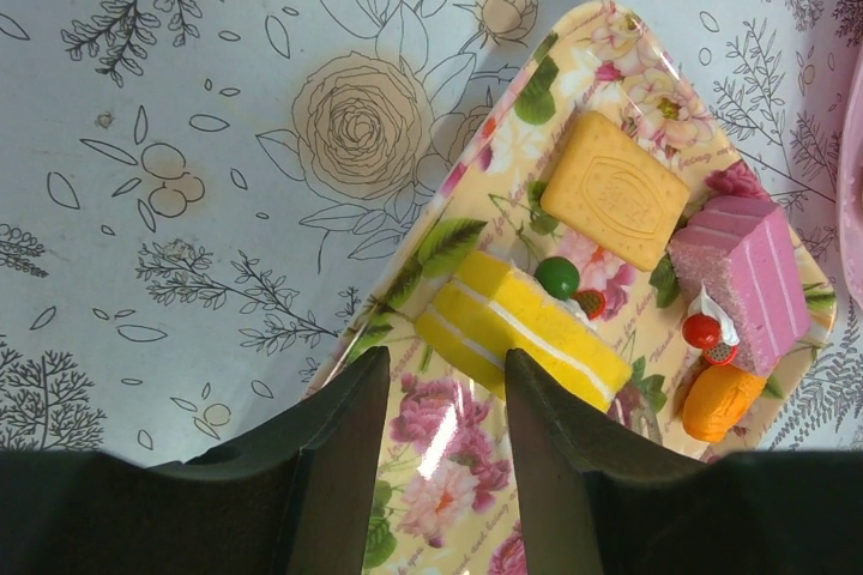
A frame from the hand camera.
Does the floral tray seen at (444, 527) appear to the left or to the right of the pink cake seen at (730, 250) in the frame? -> left
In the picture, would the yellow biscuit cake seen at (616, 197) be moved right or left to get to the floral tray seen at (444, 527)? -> left
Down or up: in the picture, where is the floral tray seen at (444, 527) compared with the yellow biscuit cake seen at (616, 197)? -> down
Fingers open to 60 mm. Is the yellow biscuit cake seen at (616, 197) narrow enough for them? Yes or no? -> yes
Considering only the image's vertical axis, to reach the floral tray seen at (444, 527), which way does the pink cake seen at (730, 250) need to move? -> down
